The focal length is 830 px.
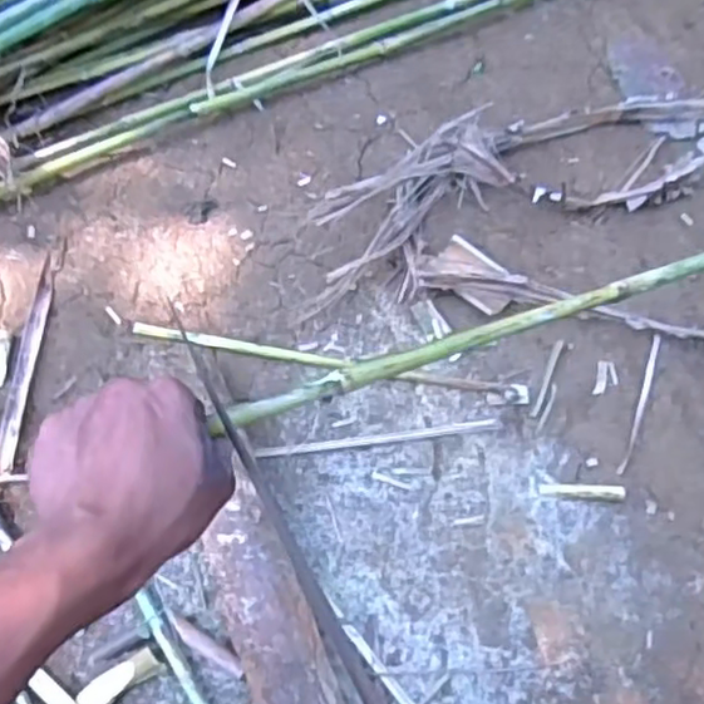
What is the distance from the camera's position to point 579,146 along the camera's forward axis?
35.17 inches

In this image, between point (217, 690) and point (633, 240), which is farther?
point (633, 240)

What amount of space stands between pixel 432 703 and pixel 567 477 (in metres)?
0.229

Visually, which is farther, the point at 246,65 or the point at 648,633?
the point at 246,65

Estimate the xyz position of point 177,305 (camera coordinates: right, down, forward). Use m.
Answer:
(-0.169, -0.044, 0.796)

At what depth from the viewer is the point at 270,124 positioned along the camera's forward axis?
0.891 m

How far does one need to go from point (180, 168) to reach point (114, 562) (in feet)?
1.970

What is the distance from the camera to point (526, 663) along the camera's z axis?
662 mm

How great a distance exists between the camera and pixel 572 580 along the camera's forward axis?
0.695m

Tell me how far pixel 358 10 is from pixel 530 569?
63.2 centimetres

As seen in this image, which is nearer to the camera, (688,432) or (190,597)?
(190,597)

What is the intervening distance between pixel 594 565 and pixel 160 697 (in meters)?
0.379

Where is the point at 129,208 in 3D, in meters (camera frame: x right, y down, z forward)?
(-0.227, -0.145, 0.846)

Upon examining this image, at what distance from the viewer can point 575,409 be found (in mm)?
761

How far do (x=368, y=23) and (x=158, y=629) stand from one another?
684 mm

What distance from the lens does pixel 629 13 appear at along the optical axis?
97.1 centimetres

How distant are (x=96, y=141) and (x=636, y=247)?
0.564m

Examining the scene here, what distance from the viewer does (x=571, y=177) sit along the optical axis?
87.2 cm

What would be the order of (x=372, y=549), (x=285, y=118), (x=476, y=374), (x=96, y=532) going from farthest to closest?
(x=285, y=118)
(x=476, y=374)
(x=372, y=549)
(x=96, y=532)

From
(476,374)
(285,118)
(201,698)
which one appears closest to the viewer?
(201,698)

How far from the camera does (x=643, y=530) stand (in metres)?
0.712

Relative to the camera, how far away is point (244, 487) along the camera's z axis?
26.06 inches

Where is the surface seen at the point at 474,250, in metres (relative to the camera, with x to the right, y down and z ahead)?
(0.116, -0.095, 0.796)
